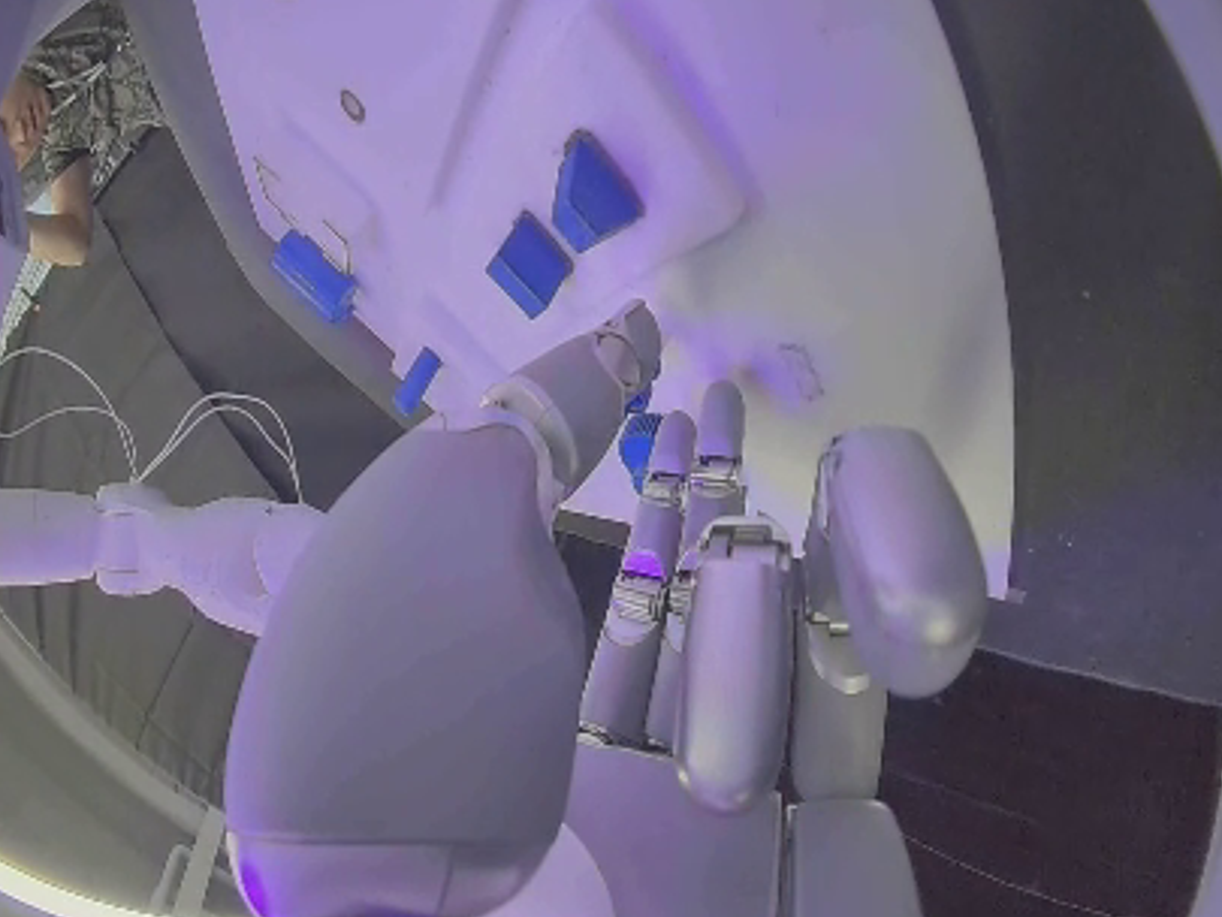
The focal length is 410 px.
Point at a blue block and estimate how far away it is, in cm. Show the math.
Location: (595, 200)
Edge pixels: (563, 163), (610, 233)
Span in pixels = sqrt((610 - 563)**2 + (233 - 163)**2) = 84 px
Real span ~ 1.8 cm
Distance from the camera = focal length * real span / span in pixels = 410 * 1.8 / 84 = 8.8 cm
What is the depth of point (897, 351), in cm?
8.3
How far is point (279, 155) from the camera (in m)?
0.15
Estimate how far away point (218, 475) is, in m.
1.01
